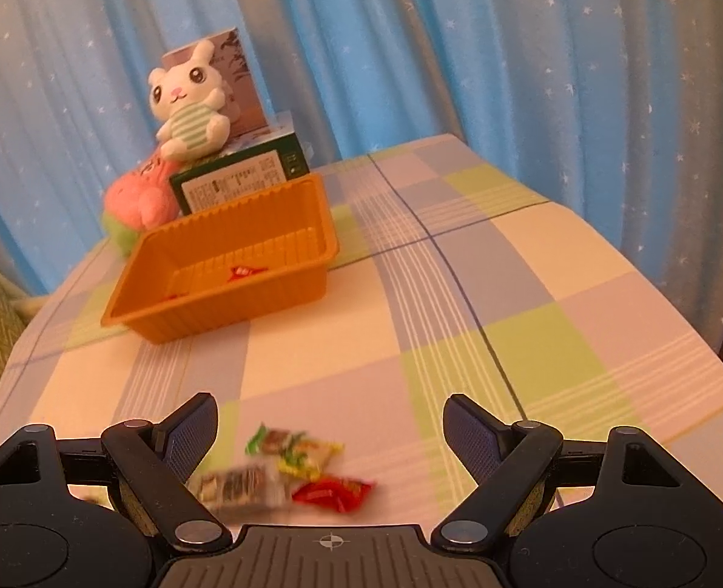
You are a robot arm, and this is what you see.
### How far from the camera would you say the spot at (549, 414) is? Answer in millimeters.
296 millimeters.

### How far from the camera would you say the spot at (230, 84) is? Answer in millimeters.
687 millimeters.

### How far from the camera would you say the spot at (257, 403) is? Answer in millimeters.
381 millimeters.

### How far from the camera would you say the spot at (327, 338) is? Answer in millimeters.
435 millimeters.

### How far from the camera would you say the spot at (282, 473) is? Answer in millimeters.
293 millimeters.

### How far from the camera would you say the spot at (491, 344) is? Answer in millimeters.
370 millimeters.

